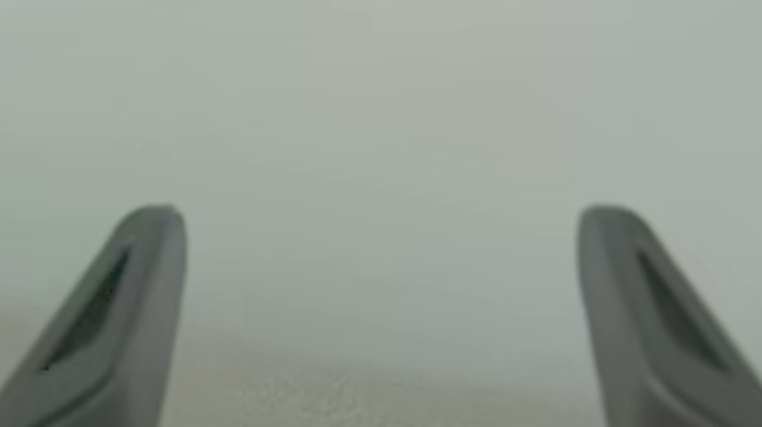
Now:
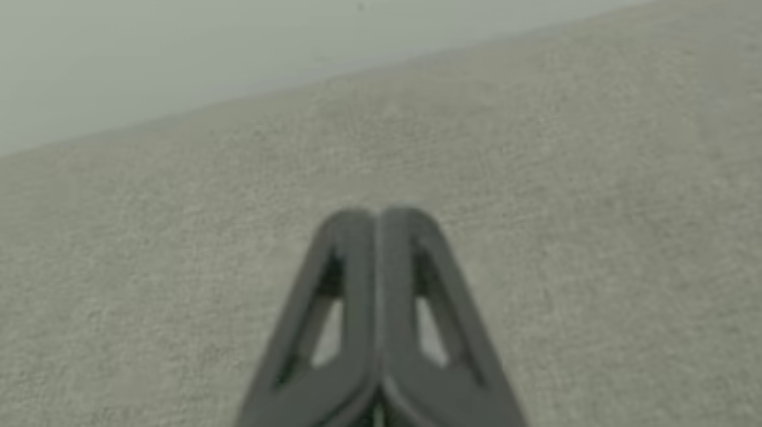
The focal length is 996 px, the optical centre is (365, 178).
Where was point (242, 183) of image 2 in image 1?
out of view
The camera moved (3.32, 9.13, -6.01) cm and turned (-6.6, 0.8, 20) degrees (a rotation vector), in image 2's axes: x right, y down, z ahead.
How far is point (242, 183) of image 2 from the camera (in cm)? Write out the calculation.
Same point in image 1: out of view, so can't triangulate
Depth ~ 40.7 cm
